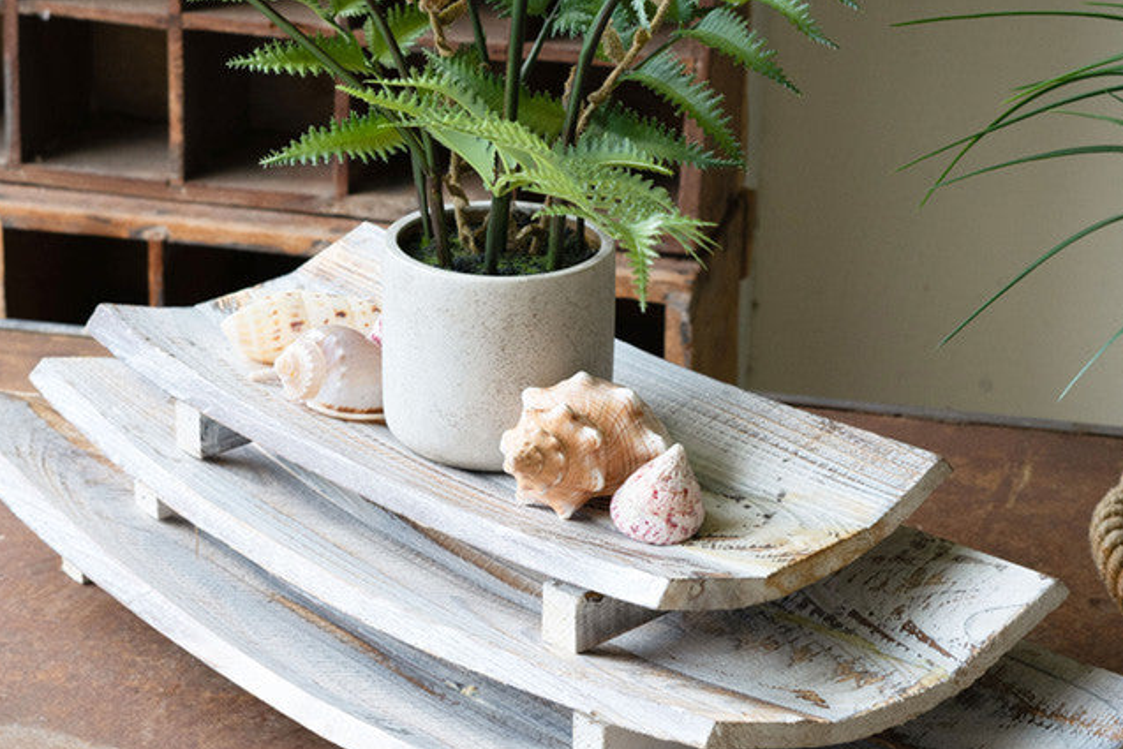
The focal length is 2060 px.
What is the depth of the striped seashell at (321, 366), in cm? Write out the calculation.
Edge pixels: (273, 368), (382, 368)
Actual size ~ 7.1 cm
Size in the image = 382 - 273 = 109 px
Depth = focal length * actual size / size in the image = 2060 * 7.1 / 109 = 134.2 cm
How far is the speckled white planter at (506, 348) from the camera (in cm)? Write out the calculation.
Edge pixels: (414, 217), (414, 452)
Actual size ~ 14.3 cm
Size in the image = 452 - 217 = 235 px
Depth = focal length * actual size / size in the image = 2060 * 14.3 / 235 = 125.4 cm
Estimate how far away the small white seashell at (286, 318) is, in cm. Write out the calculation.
Edge pixels: (229, 338), (374, 298)
Actual size ~ 10.4 cm
Size in the image = sqrt((374 - 229)**2 + (338 - 298)**2) = 150 px
Depth = focal length * actual size / size in the image = 2060 * 10.4 / 150 = 142.8 cm
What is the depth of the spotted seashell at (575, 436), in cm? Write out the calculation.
Edge pixels: (517, 500), (641, 402)
Actual size ~ 9.2 cm
Size in the image = sqrt((641 - 517)**2 + (500 - 402)**2) = 158 px
Depth = focal length * actual size / size in the image = 2060 * 9.2 / 158 = 119.9 cm
